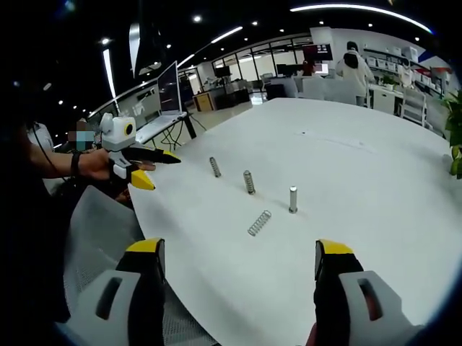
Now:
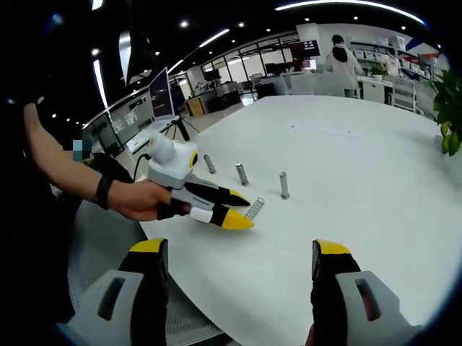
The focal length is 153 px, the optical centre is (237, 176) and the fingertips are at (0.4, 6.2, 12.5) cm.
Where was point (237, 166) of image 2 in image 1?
[245, 175]
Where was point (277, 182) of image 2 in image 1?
[286, 194]
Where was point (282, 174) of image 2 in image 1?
[293, 189]
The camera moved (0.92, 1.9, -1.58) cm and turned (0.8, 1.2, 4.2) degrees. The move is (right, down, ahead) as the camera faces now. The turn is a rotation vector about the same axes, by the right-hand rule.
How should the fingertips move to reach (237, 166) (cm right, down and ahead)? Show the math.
Same point in image 1: (245, 175)
Lens distortion: too large to triangulate
Depth by eye ≈ 32.5 cm
Right of the camera = (x - centre x) * depth / focal length = (237 - 237) * 32.5 / 153 = 0.0 cm
Down from the camera = (y - centre y) * depth / focal length = (166 - 176) * 32.5 / 153 = -2.1 cm
Offset = (right, down, depth) - fingertips = (0.0, -2.1, 32.5) - (0.4, 6.2, 12.5) = (-0.4, -8.3, 20.0) cm
Is that point where the fingertips would close? no
